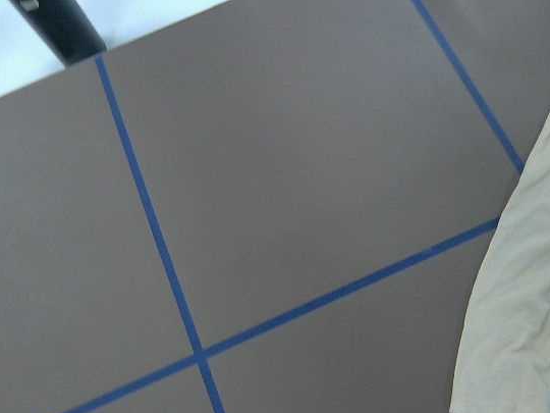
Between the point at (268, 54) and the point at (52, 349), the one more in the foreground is the point at (52, 349).
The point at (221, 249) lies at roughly 530 mm from the camera.
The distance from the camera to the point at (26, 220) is 561 mm.
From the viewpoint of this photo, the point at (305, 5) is 617 mm away.
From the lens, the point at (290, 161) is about 554 mm away.
